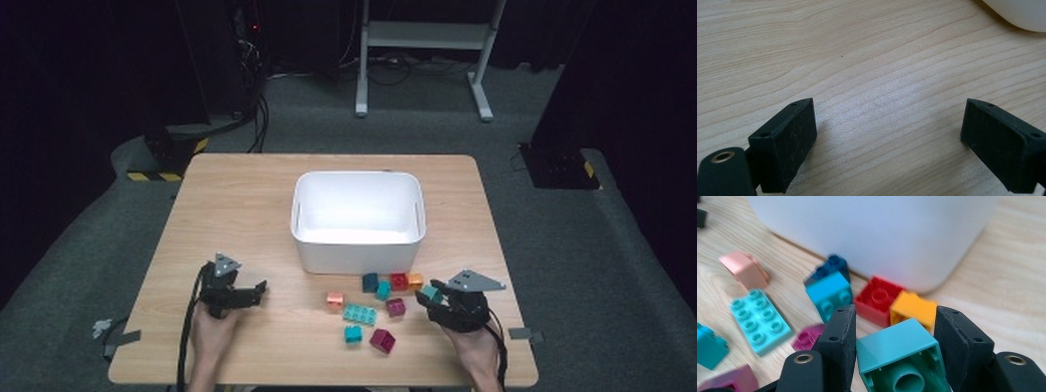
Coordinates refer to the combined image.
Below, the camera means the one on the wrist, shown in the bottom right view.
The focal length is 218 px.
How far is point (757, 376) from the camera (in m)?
0.166
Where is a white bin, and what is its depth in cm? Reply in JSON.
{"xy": [876, 230], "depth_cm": 14.7}
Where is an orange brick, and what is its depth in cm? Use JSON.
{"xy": [911, 309], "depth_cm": 15.3}
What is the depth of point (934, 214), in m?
0.123
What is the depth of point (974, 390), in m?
0.077
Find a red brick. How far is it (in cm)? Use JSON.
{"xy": [878, 298], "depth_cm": 17.9}
